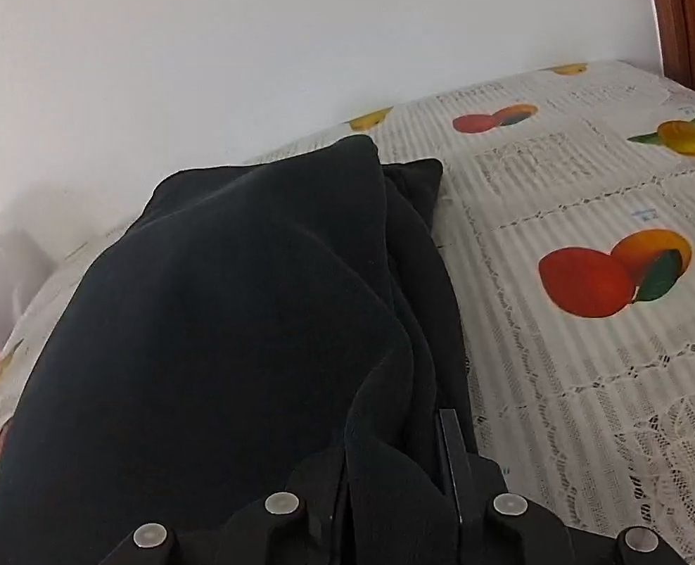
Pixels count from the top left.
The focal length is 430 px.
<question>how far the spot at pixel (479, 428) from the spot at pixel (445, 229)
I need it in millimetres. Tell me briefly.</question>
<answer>Roughly 144 millimetres.</answer>
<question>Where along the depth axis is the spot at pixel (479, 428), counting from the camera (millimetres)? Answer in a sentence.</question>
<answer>It's roughly 159 millimetres from the lens.</answer>
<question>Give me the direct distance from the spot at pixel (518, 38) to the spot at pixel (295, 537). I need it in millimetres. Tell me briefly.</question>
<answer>Looks like 558 millimetres.</answer>
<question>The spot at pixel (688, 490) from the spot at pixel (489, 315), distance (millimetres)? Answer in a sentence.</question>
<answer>The distance is about 123 millimetres.</answer>
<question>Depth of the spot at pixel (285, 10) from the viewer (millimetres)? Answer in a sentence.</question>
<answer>It's 447 millimetres away.</answer>
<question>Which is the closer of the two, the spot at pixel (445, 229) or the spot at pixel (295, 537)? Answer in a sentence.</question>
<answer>The spot at pixel (295, 537) sits closer.</answer>
